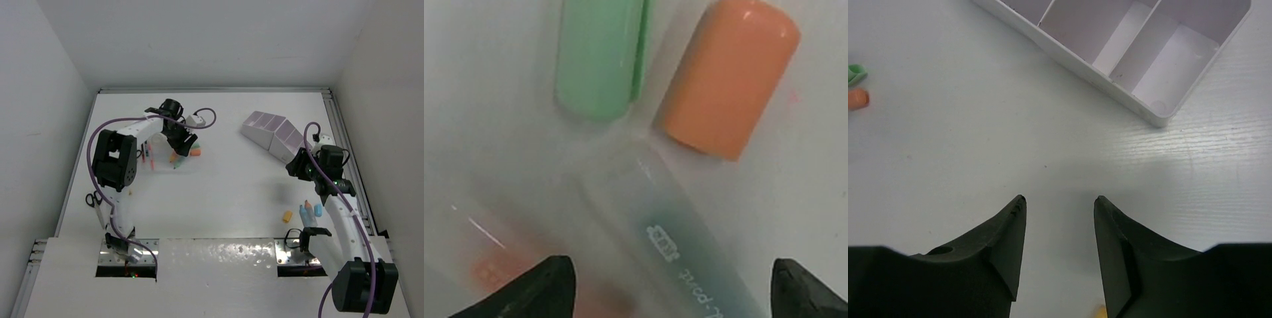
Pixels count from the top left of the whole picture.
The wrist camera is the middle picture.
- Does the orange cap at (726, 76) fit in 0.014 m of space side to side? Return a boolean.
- false
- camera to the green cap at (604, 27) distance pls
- approx. 0.143 m
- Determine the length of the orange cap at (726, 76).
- approx. 0.041 m
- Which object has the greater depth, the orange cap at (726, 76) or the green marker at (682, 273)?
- the green marker
